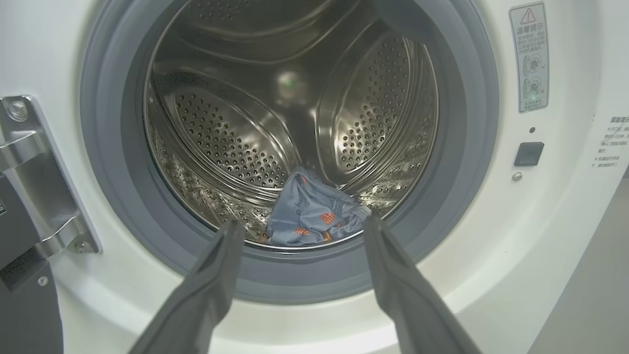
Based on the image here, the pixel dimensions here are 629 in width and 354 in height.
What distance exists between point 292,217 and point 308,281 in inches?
4.65

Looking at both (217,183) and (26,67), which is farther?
(217,183)

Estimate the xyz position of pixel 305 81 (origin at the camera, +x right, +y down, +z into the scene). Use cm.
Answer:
(-1.8, -16.4, 52.2)

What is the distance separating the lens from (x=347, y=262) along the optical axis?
1.126ft

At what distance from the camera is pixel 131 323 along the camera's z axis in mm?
300

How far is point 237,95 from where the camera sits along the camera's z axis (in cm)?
53.2

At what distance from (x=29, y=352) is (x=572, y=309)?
89.3 cm

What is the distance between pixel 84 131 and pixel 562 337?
2.750 ft

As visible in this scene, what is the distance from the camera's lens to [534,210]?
0.952 ft

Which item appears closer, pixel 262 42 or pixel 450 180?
pixel 450 180

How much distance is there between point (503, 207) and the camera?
0.967 feet

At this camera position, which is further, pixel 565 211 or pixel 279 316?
pixel 279 316

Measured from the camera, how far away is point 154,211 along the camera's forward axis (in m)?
0.270

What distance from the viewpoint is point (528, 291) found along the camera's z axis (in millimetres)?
331

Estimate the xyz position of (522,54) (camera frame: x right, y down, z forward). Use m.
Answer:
(0.157, -0.093, 0.226)

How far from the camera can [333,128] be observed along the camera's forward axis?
1.916 ft

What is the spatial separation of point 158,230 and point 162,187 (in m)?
0.063

